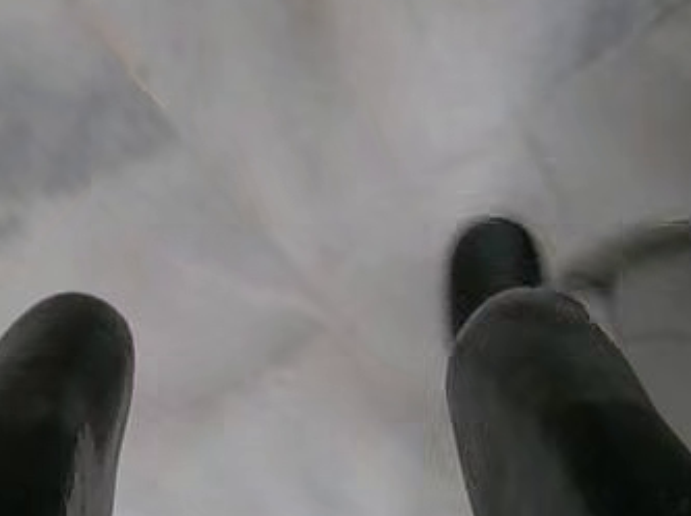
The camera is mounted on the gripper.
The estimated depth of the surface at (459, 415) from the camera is 10.8 centimetres.
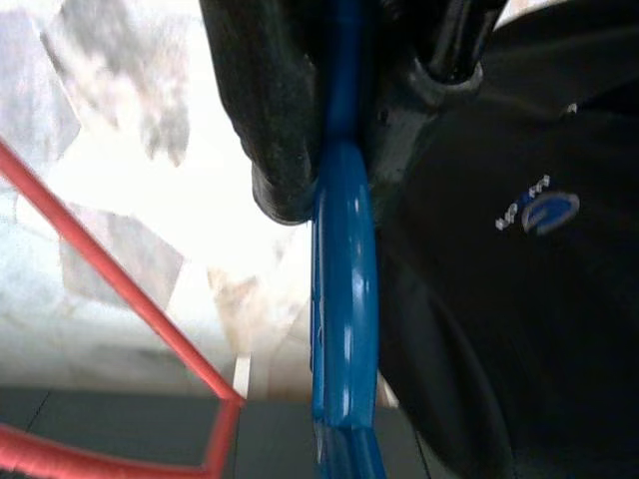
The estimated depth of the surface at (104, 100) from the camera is 74.7 centimetres.
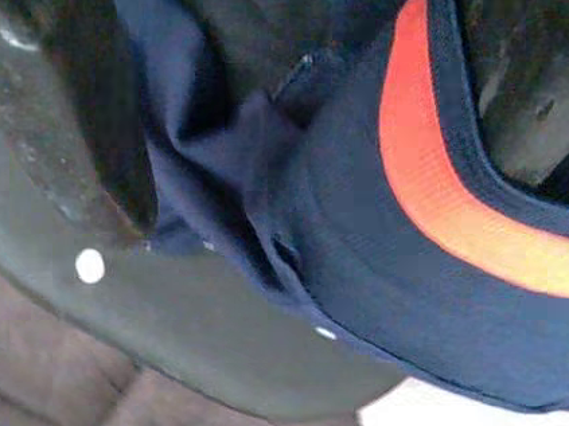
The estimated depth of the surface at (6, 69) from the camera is 5.7 centimetres.
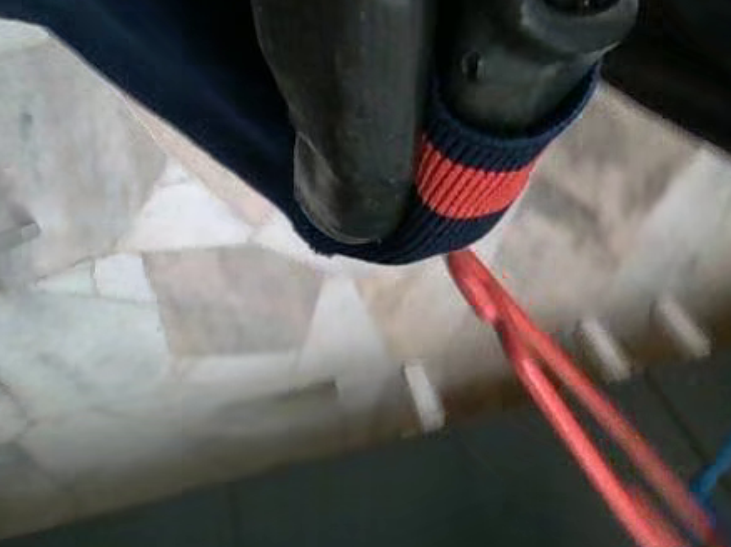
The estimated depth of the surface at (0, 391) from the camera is 110.3 centimetres.
